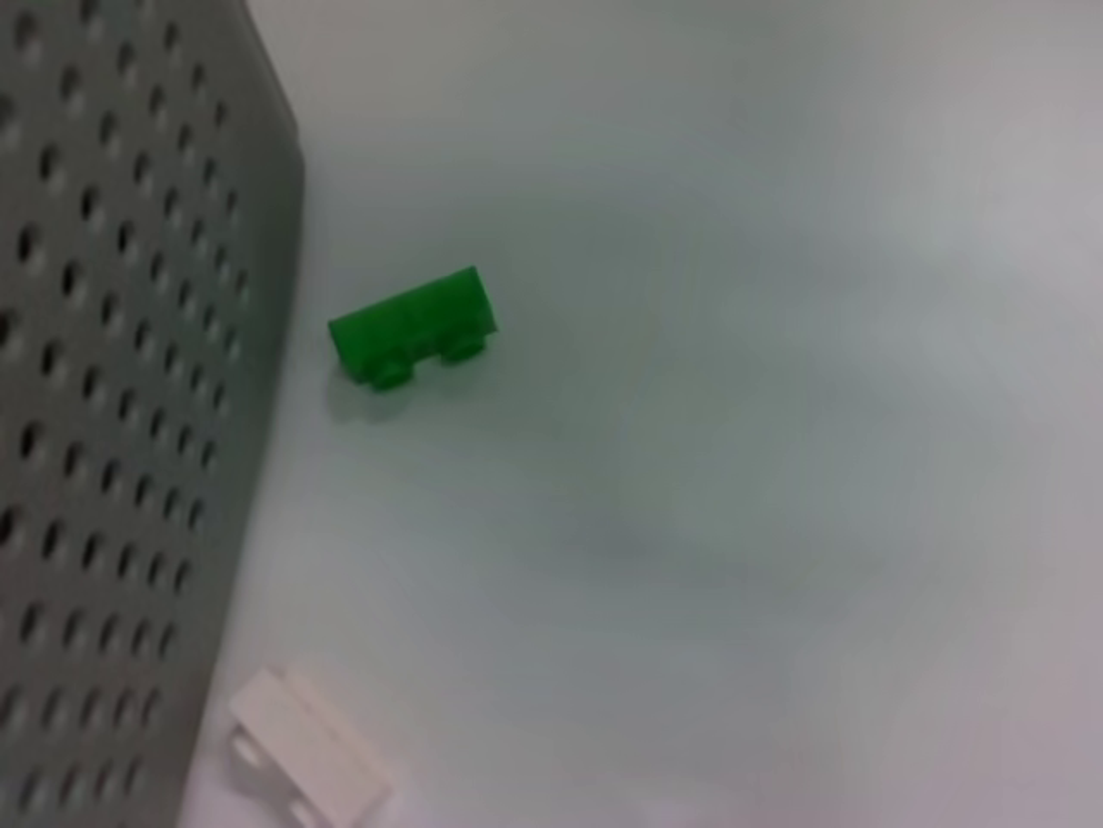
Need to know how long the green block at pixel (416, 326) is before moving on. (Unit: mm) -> close to 32 millimeters
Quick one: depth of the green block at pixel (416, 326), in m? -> Looks like 0.205 meters.
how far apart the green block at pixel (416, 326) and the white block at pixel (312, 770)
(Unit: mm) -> The distance is about 84 millimeters.
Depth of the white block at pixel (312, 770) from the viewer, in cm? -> Roughly 18.7 centimeters from the viewpoint.
